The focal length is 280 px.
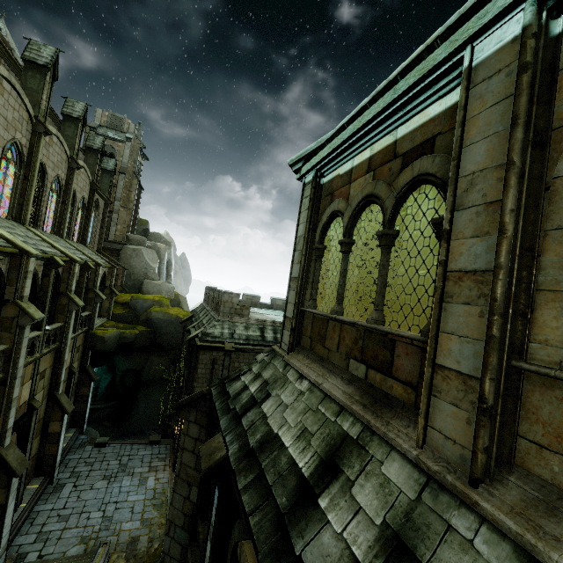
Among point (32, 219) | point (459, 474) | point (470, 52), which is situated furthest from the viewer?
point (32, 219)

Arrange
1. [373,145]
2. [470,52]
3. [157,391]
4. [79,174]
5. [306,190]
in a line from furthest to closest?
[157,391]
[79,174]
[306,190]
[373,145]
[470,52]

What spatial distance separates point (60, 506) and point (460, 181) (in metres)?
24.2

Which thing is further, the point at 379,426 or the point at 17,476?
the point at 17,476

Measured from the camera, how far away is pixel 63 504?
53.8 ft

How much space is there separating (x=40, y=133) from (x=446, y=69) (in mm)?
23058

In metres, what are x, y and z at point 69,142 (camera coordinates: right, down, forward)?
(-17.04, -11.18, 22.58)

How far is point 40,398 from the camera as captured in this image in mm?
16609

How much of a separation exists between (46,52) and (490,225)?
2601 cm

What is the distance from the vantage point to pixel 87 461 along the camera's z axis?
20.2m

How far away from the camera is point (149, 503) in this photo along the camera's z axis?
57.0 feet

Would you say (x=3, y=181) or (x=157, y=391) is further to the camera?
(x=157, y=391)

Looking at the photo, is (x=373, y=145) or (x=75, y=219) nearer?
(x=373, y=145)

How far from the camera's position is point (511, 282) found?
218 centimetres

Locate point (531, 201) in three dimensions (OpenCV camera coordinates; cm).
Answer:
(194, -62, 218)

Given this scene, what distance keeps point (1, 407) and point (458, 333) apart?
56.4 ft

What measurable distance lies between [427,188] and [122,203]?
1679 inches

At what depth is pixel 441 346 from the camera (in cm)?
257

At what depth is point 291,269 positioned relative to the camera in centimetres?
623

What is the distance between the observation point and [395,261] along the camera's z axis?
3.78 metres

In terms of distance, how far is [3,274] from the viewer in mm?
11719

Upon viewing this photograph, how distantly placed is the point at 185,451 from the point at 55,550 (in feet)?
46.6

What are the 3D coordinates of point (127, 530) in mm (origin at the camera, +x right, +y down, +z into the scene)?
(-8363, 13587, 15336)
